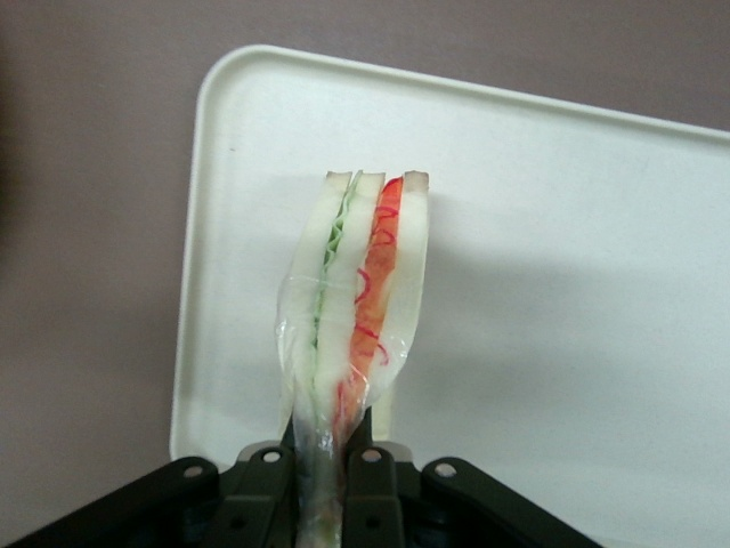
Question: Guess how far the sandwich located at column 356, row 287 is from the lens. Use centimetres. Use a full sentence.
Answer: The distance from the camera to the sandwich located at column 356, row 287 is 15.6 centimetres.

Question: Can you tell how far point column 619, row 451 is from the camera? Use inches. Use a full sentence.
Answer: The distance between the lens and point column 619, row 451 is 10.6 inches.

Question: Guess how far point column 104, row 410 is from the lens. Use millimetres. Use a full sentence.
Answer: The distance from the camera to point column 104, row 410 is 284 millimetres.

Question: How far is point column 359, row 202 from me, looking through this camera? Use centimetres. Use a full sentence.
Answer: Seen from the camera, point column 359, row 202 lies at a depth of 18.2 centimetres.

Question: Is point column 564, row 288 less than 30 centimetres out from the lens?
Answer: yes

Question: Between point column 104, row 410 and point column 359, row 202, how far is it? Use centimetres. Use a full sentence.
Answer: The segment joining point column 359, row 202 and point column 104, row 410 has a length of 22.7 centimetres.

